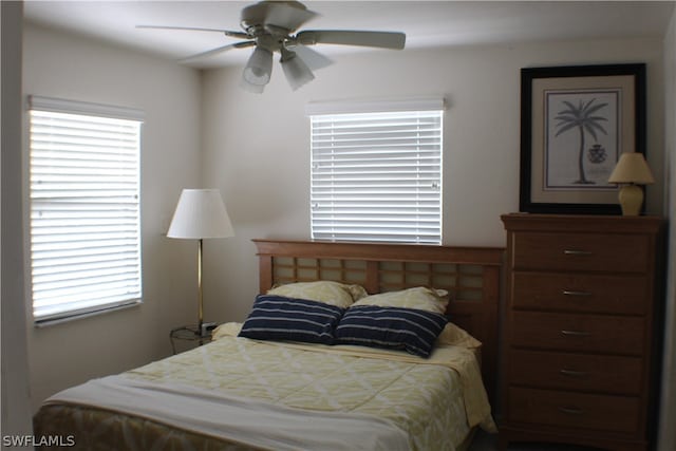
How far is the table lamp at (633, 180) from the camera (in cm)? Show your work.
Edge pixels: (631, 152), (631, 216)
True size ≈ 36.9 cm
Apparent size = 216 - 152 = 64 px
Focal length ≈ 580 px
Depth = focal length · true size / apparent size = 580 · 36.9 / 64 = 334.4 cm
